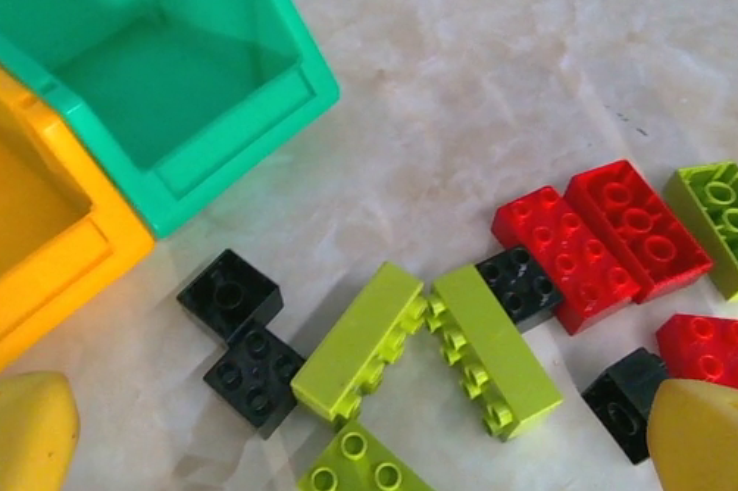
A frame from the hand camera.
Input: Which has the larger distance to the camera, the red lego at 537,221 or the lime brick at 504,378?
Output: The red lego.
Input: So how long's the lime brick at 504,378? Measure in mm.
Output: About 62 millimeters.
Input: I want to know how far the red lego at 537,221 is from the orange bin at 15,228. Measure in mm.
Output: About 255 millimeters.
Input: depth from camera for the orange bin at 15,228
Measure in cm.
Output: About 28.8 centimeters.
